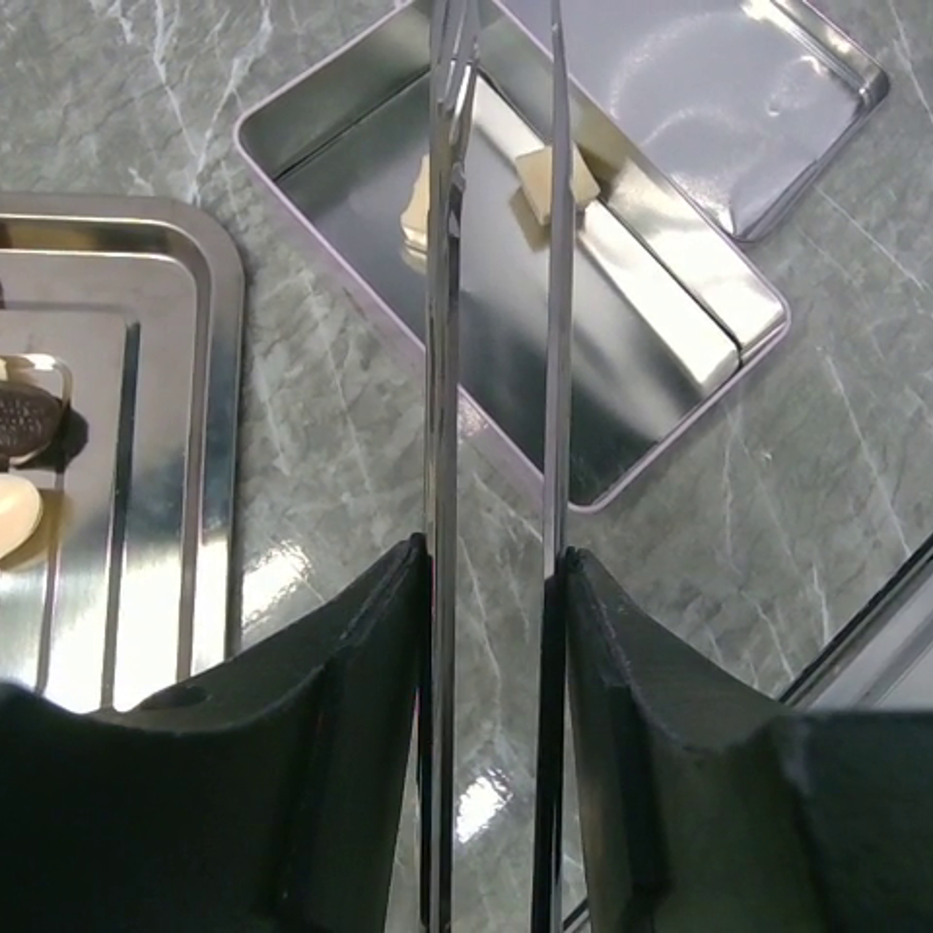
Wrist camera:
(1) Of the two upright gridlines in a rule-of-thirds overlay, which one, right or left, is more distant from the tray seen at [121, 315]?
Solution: right
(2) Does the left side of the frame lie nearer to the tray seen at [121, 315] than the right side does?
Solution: yes
